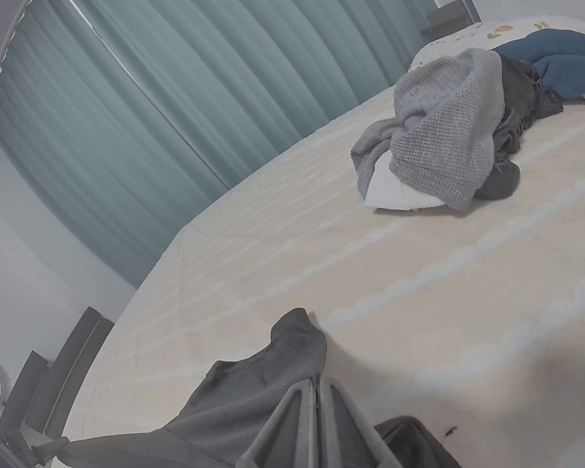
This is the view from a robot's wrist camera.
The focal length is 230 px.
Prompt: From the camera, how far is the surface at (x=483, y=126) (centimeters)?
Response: Approximately 15.8 cm

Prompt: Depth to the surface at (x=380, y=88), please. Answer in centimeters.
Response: Approximately 119.8 cm

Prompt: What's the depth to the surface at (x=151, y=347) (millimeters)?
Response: Approximately 400 mm

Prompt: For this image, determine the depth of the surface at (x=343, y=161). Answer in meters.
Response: Approximately 0.480 m

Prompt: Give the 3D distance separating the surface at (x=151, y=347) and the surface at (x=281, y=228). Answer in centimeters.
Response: Approximately 35.9 cm

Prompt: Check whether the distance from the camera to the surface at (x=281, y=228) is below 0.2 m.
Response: No

